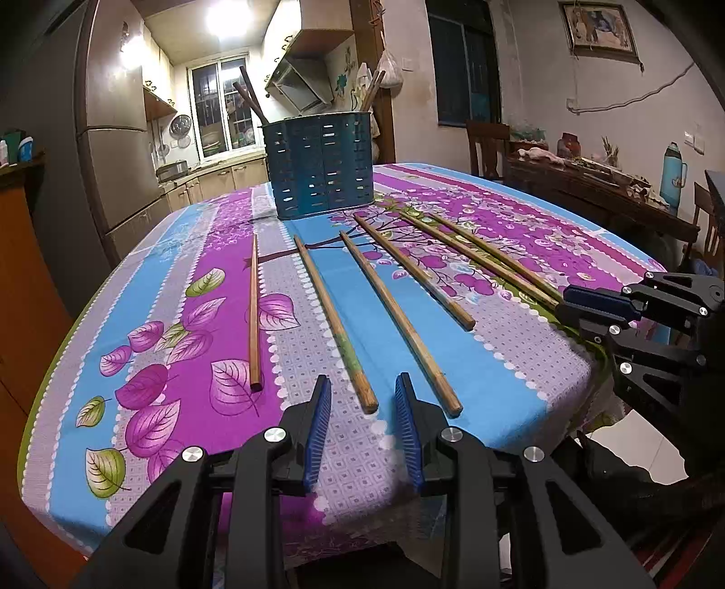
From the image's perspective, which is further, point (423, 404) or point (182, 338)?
point (182, 338)

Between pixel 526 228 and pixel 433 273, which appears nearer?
pixel 433 273

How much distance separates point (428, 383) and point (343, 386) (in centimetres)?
4.3

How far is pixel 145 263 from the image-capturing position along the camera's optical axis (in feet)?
1.05

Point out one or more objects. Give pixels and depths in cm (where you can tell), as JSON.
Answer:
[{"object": "bench", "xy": [596, 185]}, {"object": "greenish chopstick", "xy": [338, 324], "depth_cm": 17.2}, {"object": "blue perforated utensil holder", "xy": [323, 168], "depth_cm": 33.9}]

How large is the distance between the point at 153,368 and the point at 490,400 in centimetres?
21.1

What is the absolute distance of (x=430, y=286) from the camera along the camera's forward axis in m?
0.20

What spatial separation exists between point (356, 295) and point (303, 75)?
8.126ft

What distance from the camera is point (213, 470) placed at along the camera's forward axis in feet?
0.21

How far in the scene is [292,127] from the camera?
295mm

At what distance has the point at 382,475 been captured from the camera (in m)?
0.10

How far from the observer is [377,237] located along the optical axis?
0.28 metres

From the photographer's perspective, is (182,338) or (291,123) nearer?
(182,338)

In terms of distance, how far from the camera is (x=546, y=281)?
0.661 ft

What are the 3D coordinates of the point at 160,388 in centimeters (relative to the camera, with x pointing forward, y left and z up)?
(13.8, 12.8, -5.1)

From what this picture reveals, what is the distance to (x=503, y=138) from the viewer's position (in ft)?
5.38

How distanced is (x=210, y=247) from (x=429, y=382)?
32.1 centimetres

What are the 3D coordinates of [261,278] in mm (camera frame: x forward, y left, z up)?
(237, 90, 27)
